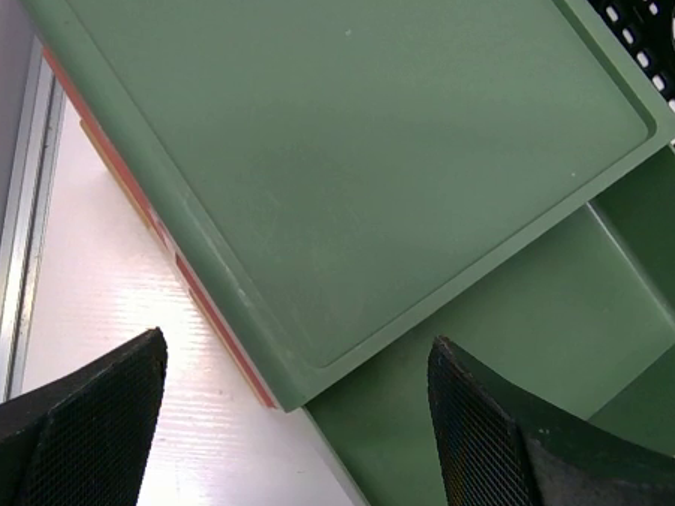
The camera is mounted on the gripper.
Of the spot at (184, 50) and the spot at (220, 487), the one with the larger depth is the spot at (220, 487).
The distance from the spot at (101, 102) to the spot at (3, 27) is 289 mm.
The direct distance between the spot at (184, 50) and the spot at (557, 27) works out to 143 mm.
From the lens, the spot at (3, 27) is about 407 mm away.
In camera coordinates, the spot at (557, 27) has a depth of 234 mm.
